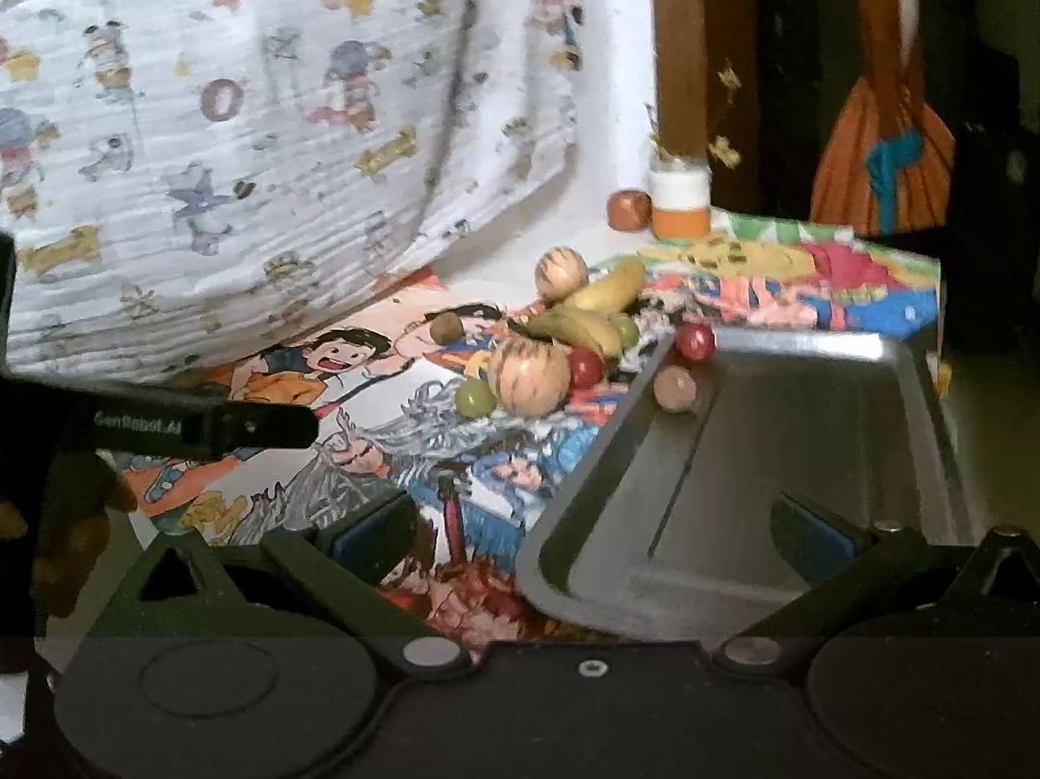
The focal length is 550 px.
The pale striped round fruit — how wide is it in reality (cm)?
About 5 centimetres.
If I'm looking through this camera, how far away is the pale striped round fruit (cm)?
Around 34 centimetres.
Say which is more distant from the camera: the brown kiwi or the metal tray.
My answer is the brown kiwi.
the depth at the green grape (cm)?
Its depth is about 36 centimetres.
